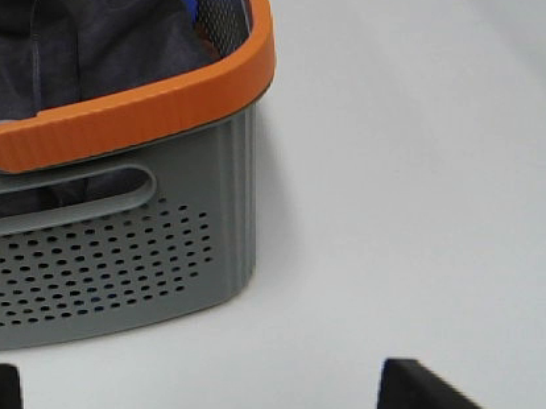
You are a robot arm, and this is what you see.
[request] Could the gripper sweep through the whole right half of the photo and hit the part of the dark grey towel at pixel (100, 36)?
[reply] no
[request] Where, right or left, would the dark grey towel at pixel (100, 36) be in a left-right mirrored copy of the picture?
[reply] right
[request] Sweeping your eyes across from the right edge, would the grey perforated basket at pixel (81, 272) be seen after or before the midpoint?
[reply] after
